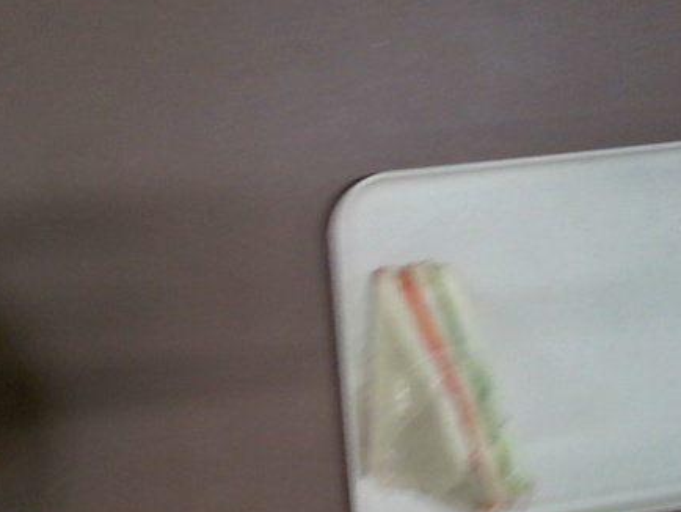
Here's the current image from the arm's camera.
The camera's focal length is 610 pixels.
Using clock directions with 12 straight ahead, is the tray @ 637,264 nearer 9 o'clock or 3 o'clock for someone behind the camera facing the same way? 3 o'clock
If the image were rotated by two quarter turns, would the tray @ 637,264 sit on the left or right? left
